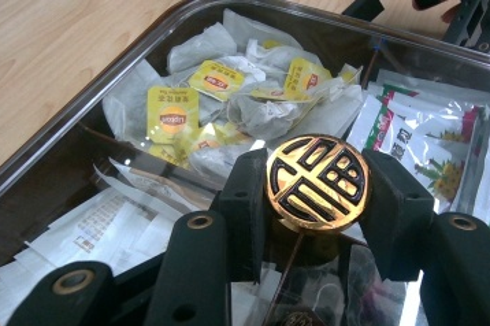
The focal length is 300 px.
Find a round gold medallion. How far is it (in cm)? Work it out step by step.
Pixel: (316, 169)
Edge pixels: (267, 184), (368, 184)
Size in pixels = 368 − 267 = 101 px
Actual size ≈ 3.0 cm
Distance = focal length × actual size ÷ size in pixels = 300 × 3.0 ÷ 101 = 8.9 cm
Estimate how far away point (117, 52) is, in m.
0.252
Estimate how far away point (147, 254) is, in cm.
13.2
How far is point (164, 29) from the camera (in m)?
0.177
